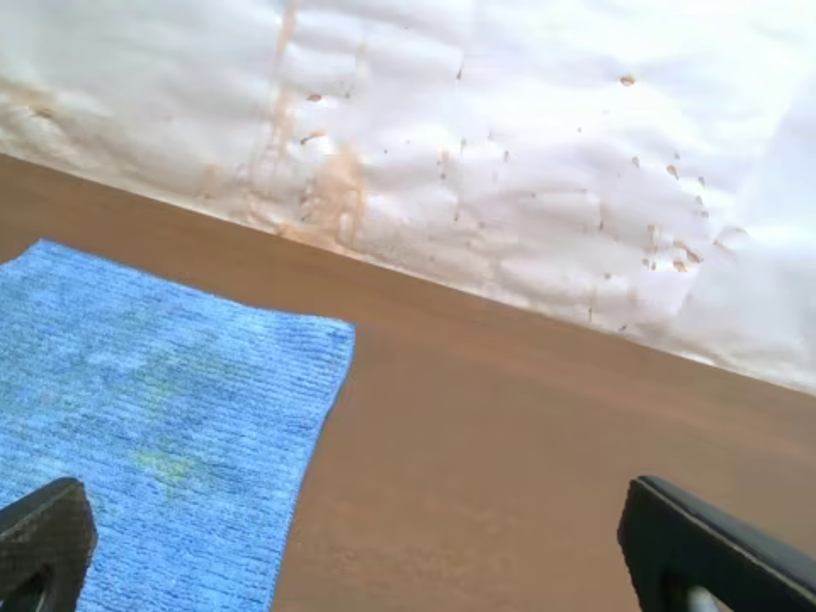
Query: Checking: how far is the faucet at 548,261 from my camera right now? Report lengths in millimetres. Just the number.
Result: No faucet visible.
